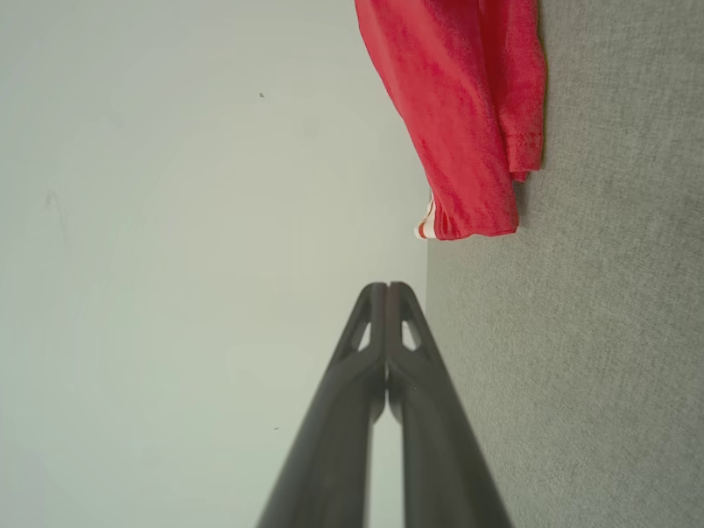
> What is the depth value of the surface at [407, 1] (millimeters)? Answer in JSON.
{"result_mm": 170}
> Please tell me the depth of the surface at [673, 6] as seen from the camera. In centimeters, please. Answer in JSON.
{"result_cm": 10.9}
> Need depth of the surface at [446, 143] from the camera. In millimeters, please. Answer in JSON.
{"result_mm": 188}
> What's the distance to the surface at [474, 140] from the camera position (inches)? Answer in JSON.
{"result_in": 7.1}
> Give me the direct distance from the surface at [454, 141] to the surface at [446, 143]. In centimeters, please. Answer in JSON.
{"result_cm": 0.4}
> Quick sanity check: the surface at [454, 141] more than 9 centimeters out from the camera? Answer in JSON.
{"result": true}
